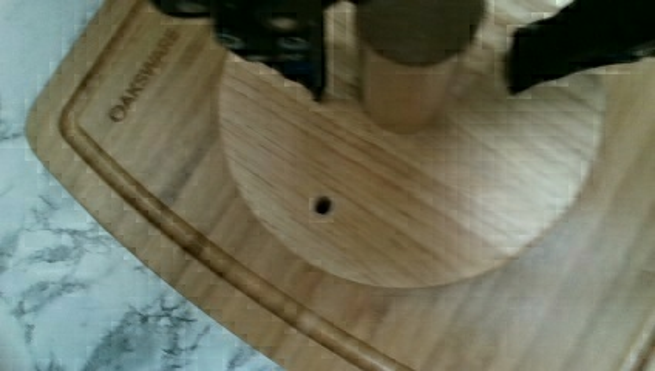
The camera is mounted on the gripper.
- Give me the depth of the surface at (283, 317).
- 19.7 centimetres
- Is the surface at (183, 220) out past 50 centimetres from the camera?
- no
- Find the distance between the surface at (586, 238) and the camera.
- 19.0 centimetres
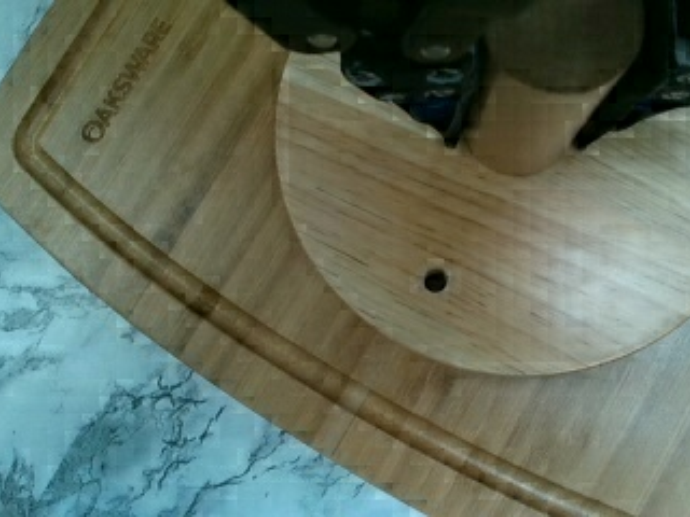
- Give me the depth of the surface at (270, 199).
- 22.3 centimetres
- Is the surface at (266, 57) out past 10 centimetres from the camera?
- yes
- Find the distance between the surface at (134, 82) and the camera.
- 23.6 centimetres
